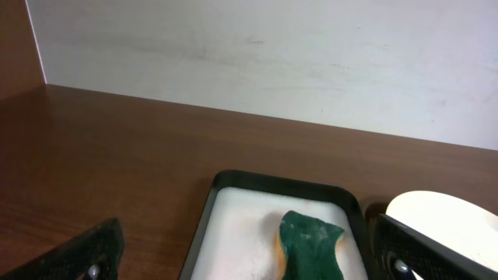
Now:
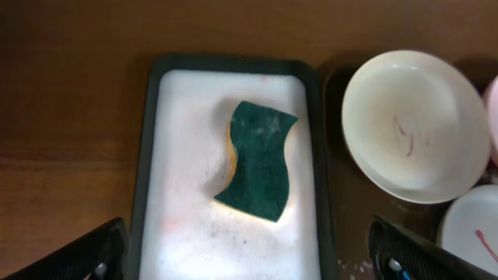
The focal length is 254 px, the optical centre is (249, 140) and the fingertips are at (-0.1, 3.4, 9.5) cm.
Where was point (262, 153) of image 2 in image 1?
[312, 257]
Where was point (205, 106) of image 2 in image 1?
[254, 217]
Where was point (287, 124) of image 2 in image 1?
[334, 232]
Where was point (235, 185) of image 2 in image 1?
out of view
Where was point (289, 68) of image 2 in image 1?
[328, 196]
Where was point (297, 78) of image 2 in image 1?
[336, 205]
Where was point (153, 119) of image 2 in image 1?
[208, 218]
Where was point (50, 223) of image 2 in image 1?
out of view
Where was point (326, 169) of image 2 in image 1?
out of view
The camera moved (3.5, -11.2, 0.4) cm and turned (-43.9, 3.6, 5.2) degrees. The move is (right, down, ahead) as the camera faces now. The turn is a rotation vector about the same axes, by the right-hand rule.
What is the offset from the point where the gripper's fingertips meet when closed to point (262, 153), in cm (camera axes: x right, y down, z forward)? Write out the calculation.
In image 1: (312, 257)
Lens distortion: small
Corrected for the turn = (312, 257) rotated by (43.9, -3.6, -5.2) degrees = (294, 46)
Disparity in y = 46 - 153 = -107 px
Pixels from centre = 46 - 140 = -94 px
Depth = (focal length * move down - pixels from centre * move ahead) / disparity = (254 * (-11.2) - (-94) * 0.4) / (-107) = (-2844.8 - (-37.6)) / (-107) = -2807.2 / (-107) = 26.2 cm
Right of the camera = (x - centre x) * depth / focal length = (262 - 249) * 26.2 / 254 = 1.3 cm
Down from the camera = (y - centre y) * depth / focal length = (153 - 140) * 26.2 / 254 = 1.3 cm
From the fingertips = (right, down, depth) - fingertips = (1.3, 1.3, 26.2) - (-0.1, 3.4, 9.5) = (1.4, -2.1, 16.7) cm
If I closed now, would that point be between the fingertips? no
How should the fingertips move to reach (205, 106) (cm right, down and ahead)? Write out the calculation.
In image 1: (254, 217)
Lens distortion: small
Corrected for the turn = (254, 217) rotated by (43.9, -3.6, -5.2) degrees = (235, 11)
Disparity in y = 11 - 106 = -95 px
Pixels from centre = 11 - 140 = -129 px
Depth = (focal length * move down - pixels from centre * move ahead) / disparity = (254 * (-11.2) - (-129) * 0.4) / (-95) = (-2844.8 - (-51.6)) / (-95) = -2793.2 / (-95) = 29.4 cm
Right of the camera = (x - centre x) * depth / focal length = (205 - 249) * 29.4 / 254 = -5.1 cm
Down from the camera = (y - centre y) * depth / focal length = (106 - 140) * 29.4 / 254 = -3.9 cm
From the fingertips = (right, down, depth) - fingertips = (-5.1, -3.9, 29.4) - (-0.1, 3.4, 9.5) = (-5.0, -7.3, 19.9) cm
If I closed now, would that point be between the fingertips? no
